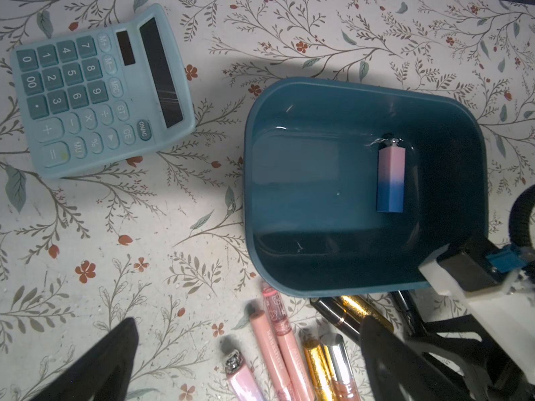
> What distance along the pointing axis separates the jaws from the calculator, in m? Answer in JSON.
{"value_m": 0.163}
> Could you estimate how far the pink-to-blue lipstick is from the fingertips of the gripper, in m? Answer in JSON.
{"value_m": 0.236}
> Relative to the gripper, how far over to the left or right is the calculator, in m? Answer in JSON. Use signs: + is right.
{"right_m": -0.131}
